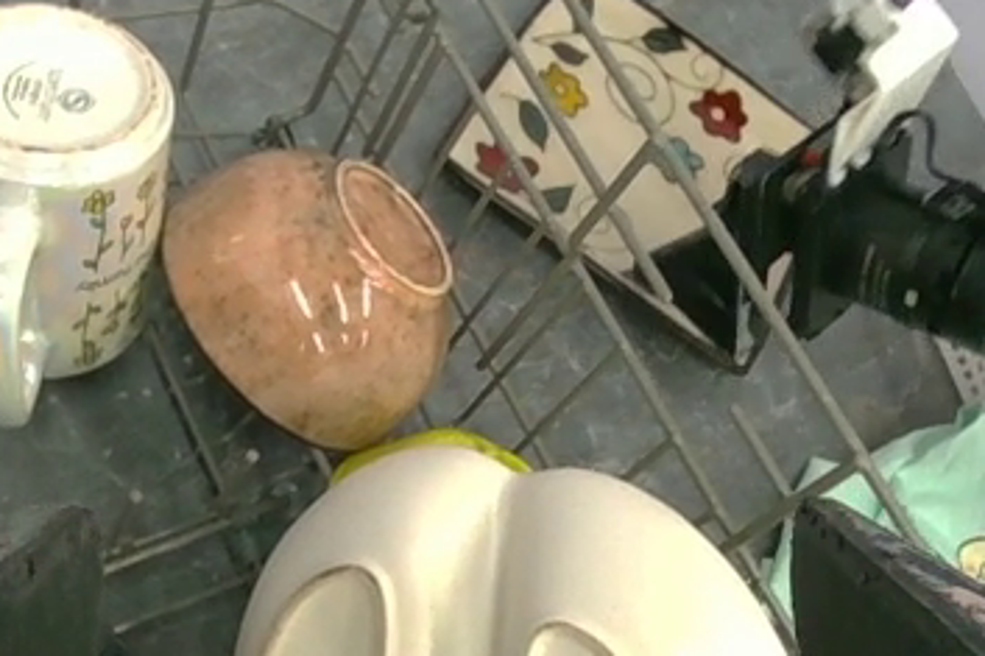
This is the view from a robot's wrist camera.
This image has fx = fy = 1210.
Pushing the speckled tan glazed bowl seen at [311, 272] leftward: does that bring it nearer the image centre?
Answer: no
Does the speckled tan glazed bowl seen at [311, 272] fall inside the right half of the frame?
Answer: no
